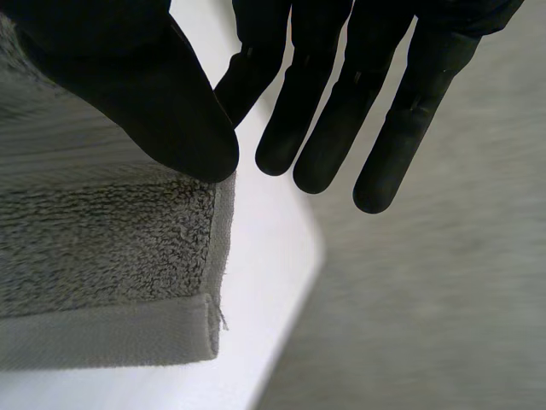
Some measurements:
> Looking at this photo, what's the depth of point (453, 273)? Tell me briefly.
The camera is 62.4 centimetres from point (453, 273).
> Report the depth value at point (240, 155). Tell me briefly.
Its depth is about 54.2 centimetres.
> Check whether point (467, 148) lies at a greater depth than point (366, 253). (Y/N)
N
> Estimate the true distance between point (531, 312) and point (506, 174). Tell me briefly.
roughly 26.4 centimetres
